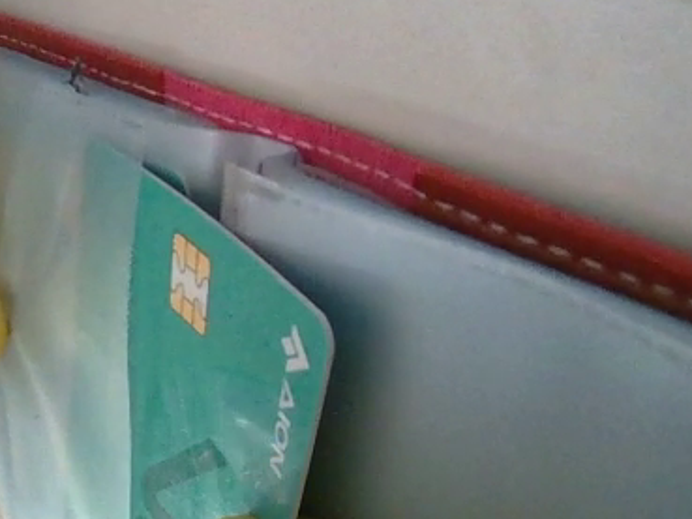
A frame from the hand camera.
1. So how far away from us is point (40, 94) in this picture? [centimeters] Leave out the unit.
11.0
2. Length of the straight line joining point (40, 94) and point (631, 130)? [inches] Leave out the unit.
3.4
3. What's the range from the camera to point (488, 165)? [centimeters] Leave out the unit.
7.5
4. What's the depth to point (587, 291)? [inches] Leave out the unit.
2.5
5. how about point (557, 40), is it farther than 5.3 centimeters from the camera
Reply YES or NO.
YES
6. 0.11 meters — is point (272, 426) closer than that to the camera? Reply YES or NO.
YES
